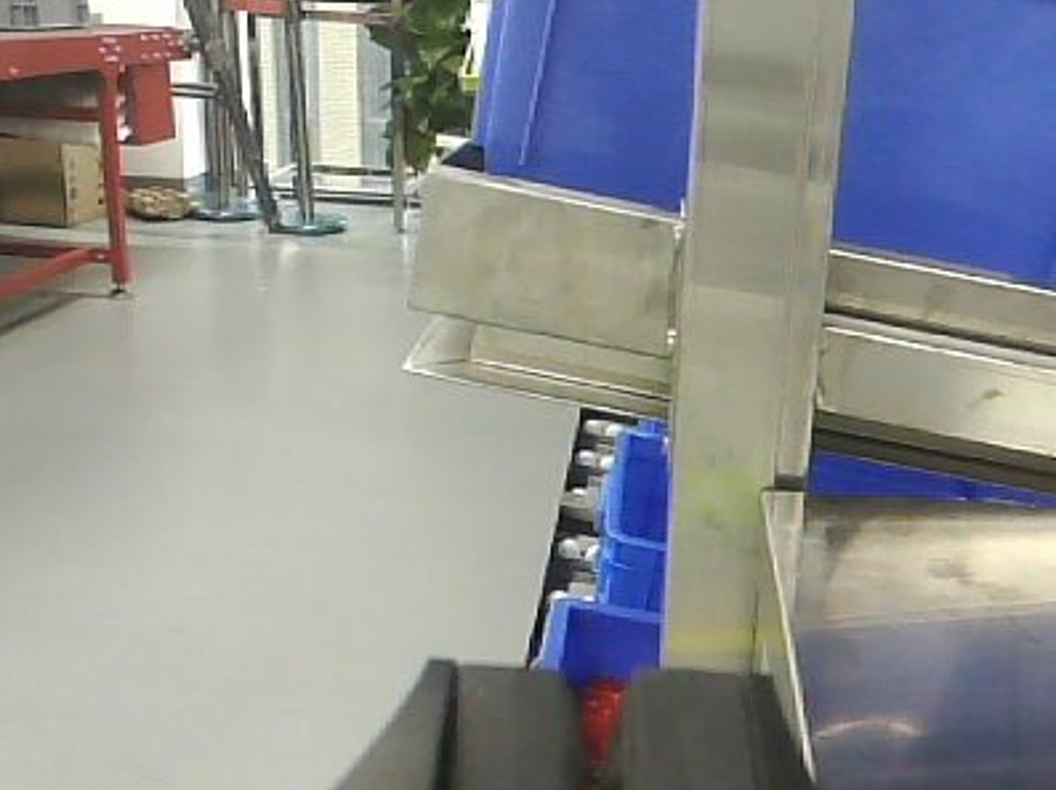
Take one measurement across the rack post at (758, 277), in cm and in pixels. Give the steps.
True size: about 6.3 cm
Endpoints: (678, 272), (824, 282)
Apparent size = sqrt((824 - 678)^2 + (282 - 272)^2) = 146 px
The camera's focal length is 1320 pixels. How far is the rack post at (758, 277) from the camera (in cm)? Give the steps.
Distance = focal length * true size / apparent size = 1320 * 6.3 / 146 = 57.0 cm
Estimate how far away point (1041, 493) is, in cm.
61.1
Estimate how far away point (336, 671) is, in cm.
179.2
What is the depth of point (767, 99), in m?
0.54
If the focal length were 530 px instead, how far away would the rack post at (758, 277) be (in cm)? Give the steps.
Distance = focal length * true size / apparent size = 530 * 6.3 / 146 = 22.9 cm
